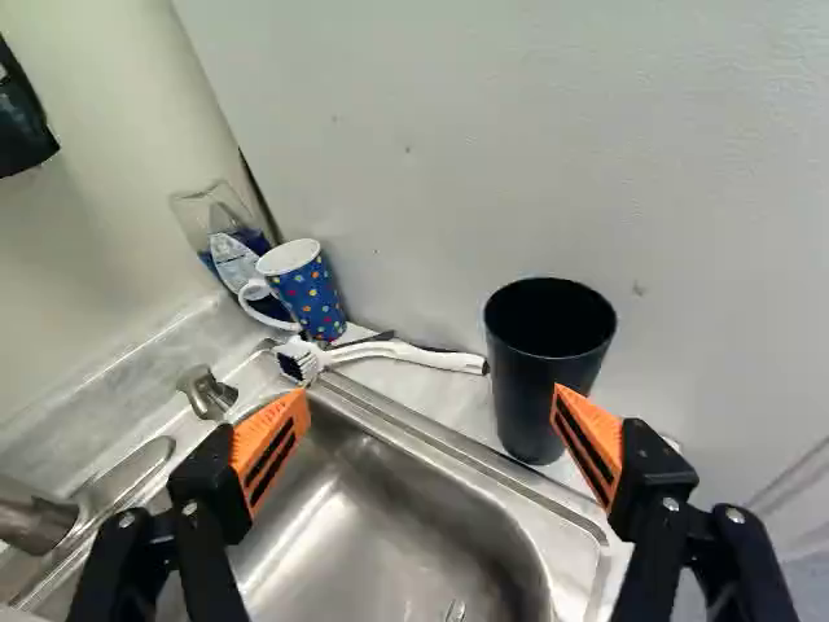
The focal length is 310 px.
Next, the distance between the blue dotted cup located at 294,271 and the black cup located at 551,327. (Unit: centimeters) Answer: 31.0 centimeters
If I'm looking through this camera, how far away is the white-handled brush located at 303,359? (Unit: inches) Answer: 16.1 inches
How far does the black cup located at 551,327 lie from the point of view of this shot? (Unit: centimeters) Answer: 26.4 centimeters
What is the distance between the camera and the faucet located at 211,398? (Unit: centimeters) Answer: 41.2 centimeters
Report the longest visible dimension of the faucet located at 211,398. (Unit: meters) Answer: 0.070 meters
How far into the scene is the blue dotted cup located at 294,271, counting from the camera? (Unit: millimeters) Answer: 392 millimeters
